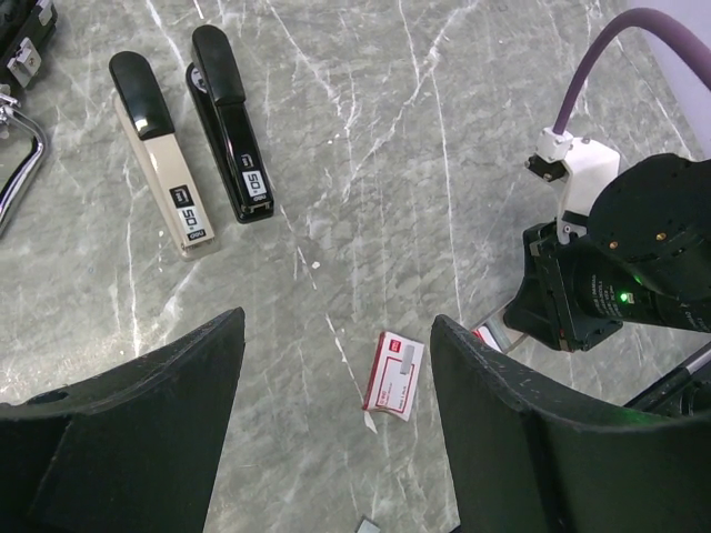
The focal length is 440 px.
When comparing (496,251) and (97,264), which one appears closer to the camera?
(97,264)

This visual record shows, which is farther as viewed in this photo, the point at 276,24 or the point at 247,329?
the point at 276,24

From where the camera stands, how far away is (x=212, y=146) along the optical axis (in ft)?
1.236

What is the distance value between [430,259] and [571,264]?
0.446 ft

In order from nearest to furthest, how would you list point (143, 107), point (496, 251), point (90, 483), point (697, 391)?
point (90, 483)
point (143, 107)
point (496, 251)
point (697, 391)

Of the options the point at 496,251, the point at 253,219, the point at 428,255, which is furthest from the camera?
the point at 496,251

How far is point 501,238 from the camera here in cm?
45.3

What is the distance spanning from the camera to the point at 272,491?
1.082ft

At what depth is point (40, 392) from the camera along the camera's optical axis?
296 mm

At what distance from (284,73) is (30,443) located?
418 millimetres

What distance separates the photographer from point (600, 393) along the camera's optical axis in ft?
1.478

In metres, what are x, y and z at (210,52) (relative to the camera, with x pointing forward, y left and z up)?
(0.329, 0.109, 0.165)

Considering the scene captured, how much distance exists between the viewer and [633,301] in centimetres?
27.6

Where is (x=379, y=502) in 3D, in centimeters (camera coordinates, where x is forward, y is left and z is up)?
(35.3, -2.1, -19.1)

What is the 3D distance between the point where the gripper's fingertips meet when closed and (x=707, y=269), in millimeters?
186

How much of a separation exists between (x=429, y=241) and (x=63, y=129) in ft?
1.064

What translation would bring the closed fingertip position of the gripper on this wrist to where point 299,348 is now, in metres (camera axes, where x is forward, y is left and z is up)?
(0.211, 0.039, -0.048)

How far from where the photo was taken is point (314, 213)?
391 mm

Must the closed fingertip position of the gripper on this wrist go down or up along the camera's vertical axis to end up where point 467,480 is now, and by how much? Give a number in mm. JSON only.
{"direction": "down", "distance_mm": 32}

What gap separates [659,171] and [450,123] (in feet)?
0.917

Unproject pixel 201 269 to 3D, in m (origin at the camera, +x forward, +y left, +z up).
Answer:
(0.349, 0.123, 0.000)

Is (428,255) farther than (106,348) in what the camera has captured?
Yes

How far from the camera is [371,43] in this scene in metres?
0.455

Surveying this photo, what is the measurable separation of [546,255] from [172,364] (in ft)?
0.922

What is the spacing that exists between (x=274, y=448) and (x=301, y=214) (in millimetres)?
195

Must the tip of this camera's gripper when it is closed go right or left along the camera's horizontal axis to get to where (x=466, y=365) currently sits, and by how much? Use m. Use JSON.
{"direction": "right", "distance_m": 0.032}

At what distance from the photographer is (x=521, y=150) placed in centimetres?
49.0
